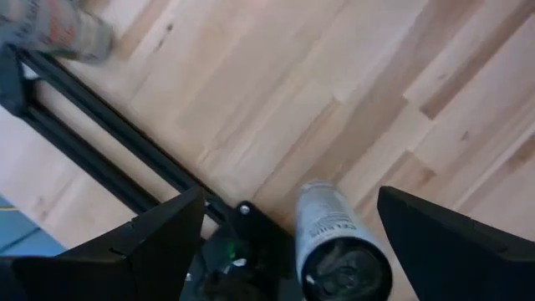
In the wrist cam, what up/down offset separates the end effector's pointing axis from the slim silver can near (339, 250)?
[a] up by 2 in
[b] down by 2 in
b

State whether the slim silver can near (339, 250) appears left or right of the gripper.
[a] left
[b] right
b

After going 2 in forward, am I still short of the slim silver can near (339, 250)?
[a] Yes
[b] No
b

